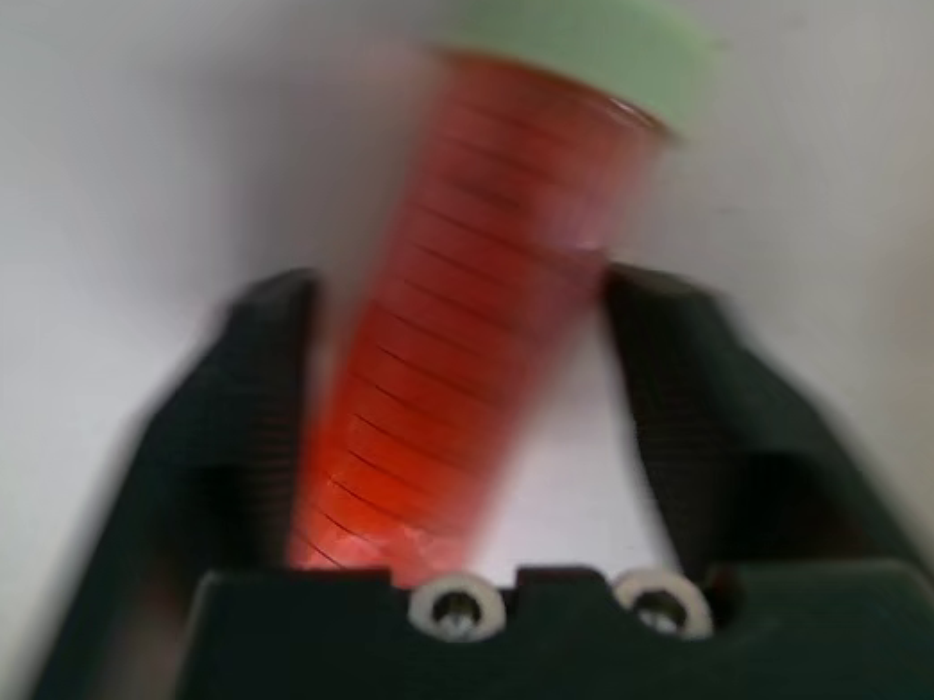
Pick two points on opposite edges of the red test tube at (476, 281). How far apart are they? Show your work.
Actual size: about 3.0 cm
Edges: (381, 250), (580, 316)
Apparent size = sqrt((580 - 381)^2 + (316 - 250)^2) = 210 px
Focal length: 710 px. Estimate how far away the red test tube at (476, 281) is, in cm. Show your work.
Distance = focal length * actual size / apparent size = 710 * 3.0 / 210 = 10.1 cm
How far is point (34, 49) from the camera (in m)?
0.108
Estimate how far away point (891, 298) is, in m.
0.108
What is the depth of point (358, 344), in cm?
10.4
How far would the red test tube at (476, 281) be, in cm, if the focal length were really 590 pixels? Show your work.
Distance = focal length * actual size / apparent size = 590 * 3.0 / 210 = 8.4 cm
